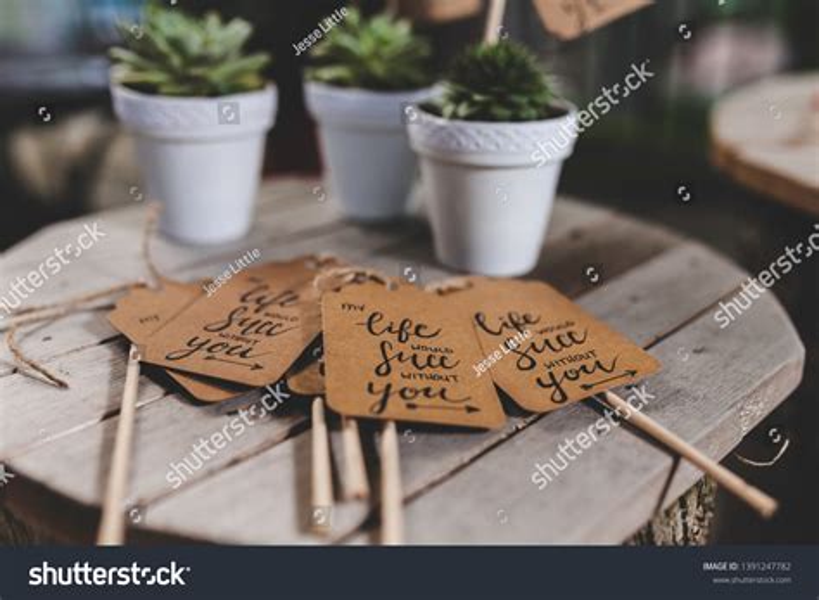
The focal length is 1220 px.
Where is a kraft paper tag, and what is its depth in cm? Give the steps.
Location: (548, 344)
Opposite edges: (457, 298), (636, 381)
Apparent span = √((636 − 457)² + (381 − 298)²) = 197 px
Actual span ≈ 7.4 cm
Distance from the camera = focal length × actual span ÷ apparent span = 1220 × 7.4 ÷ 197 = 45.8 cm
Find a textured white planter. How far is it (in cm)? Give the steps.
Location: (491, 187)
Opposite edges: (481, 274), (500, 123)
Apparent span = √((500 − 481)² + (274 − 123)²) = 152 px
Actual span ≈ 6.5 cm
Distance from the camera = focal length × actual span ÷ apparent span = 1220 × 6.5 ÷ 152 = 52.2 cm
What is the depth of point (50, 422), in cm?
41.6
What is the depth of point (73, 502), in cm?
38.1
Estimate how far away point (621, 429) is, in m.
0.42
